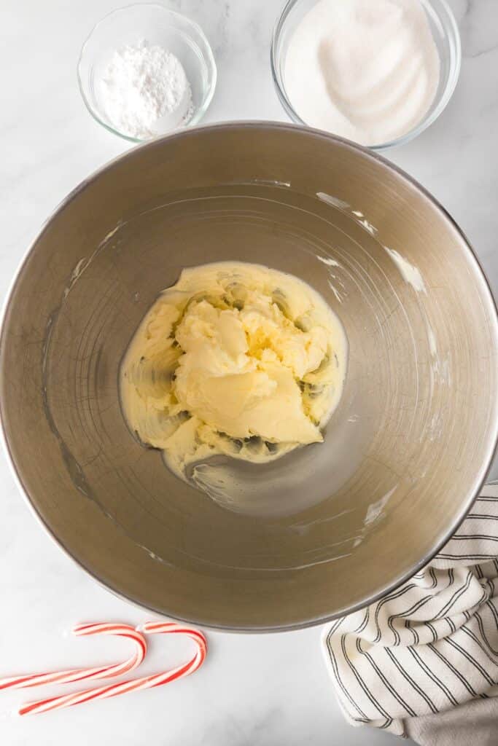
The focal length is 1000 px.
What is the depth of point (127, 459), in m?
0.504
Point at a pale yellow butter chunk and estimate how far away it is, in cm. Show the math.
Pixel: (232, 366)
Endpoints: (123, 406), (340, 325)
Span in pixels = sqrt((340 - 123)^2 + (406 - 325)^2) = 232 px
True span ≈ 12.3 cm
Depth = focal length * true span / span in pixels = 1000 * 12.3 / 232 = 53.0 cm
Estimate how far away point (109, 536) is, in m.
0.480
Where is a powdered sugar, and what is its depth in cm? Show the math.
Pixel: (146, 91)
Endpoints: (124, 47), (165, 131)
Span in pixels = sqrt((165 - 124)^2 + (131 - 47)^2) = 93 px
True span ≈ 5.2 cm
Depth = focal length * true span / span in pixels = 1000 * 5.2 / 93 = 55.9 cm
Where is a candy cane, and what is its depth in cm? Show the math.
Pixel: (130, 682)
Endpoints: (20, 714), (205, 641)
Span in pixels = sqrt((205 - 20)^2 + (714 - 641)^2) = 199 px
True span ≈ 11.6 cm
Depth = focal length * true span / span in pixels = 1000 * 11.6 / 199 = 58.3 cm
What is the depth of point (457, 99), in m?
0.574
